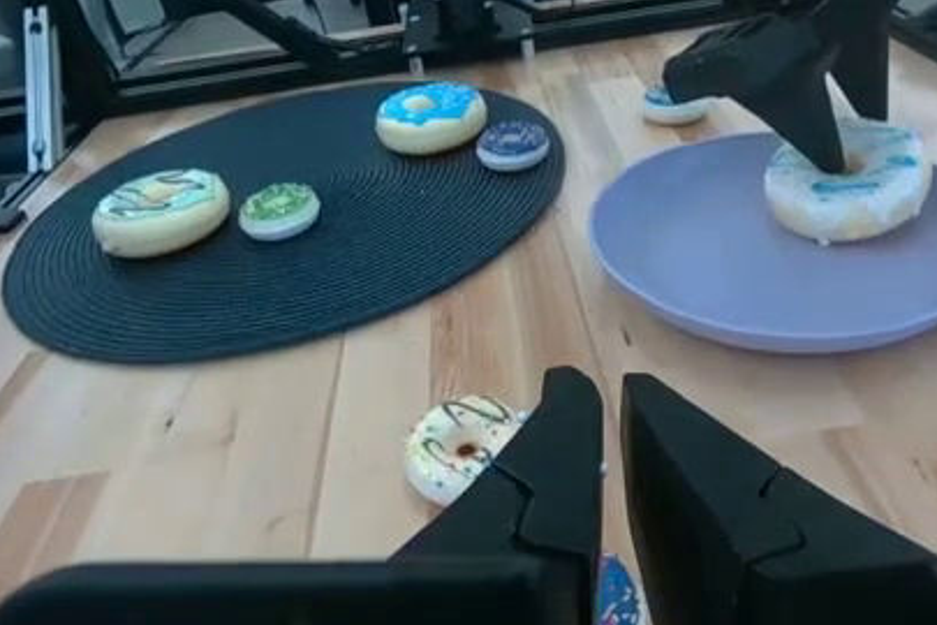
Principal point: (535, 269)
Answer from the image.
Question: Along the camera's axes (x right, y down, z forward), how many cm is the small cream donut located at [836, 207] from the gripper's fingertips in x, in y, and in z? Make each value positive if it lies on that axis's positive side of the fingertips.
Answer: (13.8, -5.2, 26.3)

